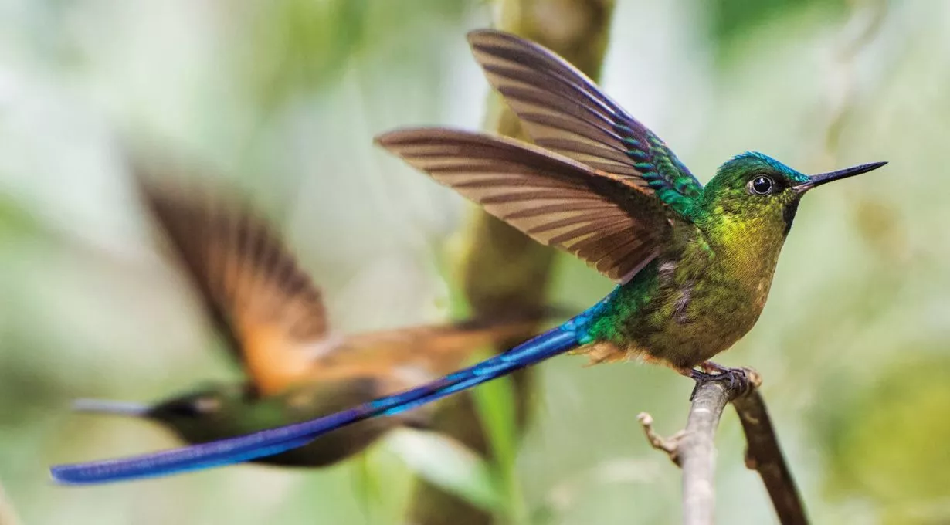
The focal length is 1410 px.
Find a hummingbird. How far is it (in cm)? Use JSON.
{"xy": [587, 218], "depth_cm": 22.9}
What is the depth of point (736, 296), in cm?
22.7
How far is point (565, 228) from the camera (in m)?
0.232
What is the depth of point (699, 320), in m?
0.231
